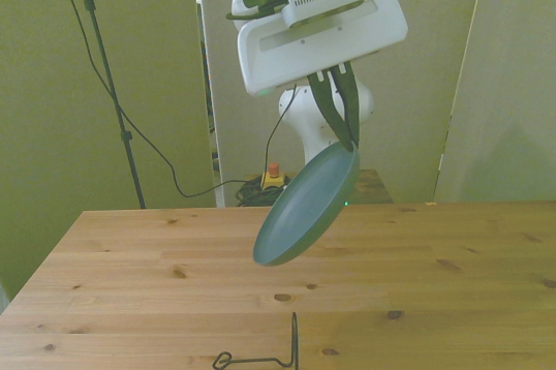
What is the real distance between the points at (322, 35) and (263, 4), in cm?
7.5
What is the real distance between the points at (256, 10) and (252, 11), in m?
0.006
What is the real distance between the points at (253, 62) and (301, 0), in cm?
8.2
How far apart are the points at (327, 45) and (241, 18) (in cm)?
10.2
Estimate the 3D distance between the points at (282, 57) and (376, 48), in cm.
12.0
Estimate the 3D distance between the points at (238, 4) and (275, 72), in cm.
8.0
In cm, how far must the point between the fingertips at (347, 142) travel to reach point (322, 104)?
5.4
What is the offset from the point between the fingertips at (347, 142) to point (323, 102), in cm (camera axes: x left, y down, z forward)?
3.2, -4.2, -1.9
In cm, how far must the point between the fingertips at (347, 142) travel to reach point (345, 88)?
6.3
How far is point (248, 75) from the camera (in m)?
0.460
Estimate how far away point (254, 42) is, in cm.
45.6
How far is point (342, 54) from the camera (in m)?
0.463
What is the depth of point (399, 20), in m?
0.459
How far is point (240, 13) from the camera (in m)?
0.443
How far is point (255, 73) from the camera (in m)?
0.461
